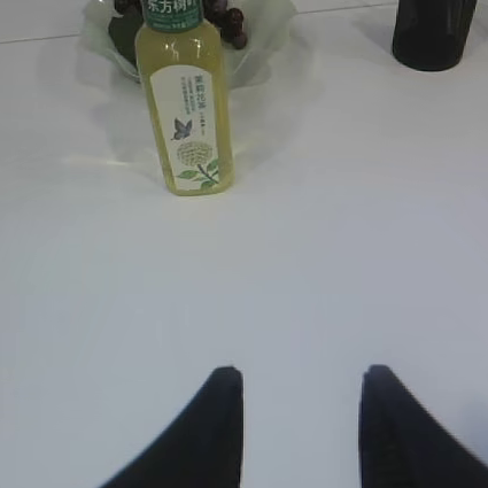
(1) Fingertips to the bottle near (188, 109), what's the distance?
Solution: 342 mm
